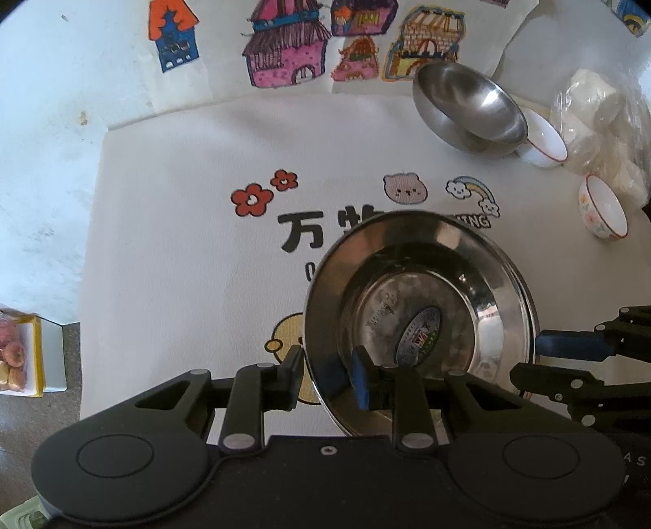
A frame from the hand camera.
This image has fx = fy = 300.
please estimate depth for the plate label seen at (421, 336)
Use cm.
The depth is 20.0 cm.
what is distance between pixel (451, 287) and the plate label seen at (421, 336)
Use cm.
I'd say 4.2 cm.
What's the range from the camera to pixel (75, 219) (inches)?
It's roughly 13.4 in from the lens.
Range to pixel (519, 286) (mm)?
The depth is 190 mm.
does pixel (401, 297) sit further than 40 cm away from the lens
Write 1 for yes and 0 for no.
0
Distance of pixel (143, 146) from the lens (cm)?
The depth is 23.3 cm.
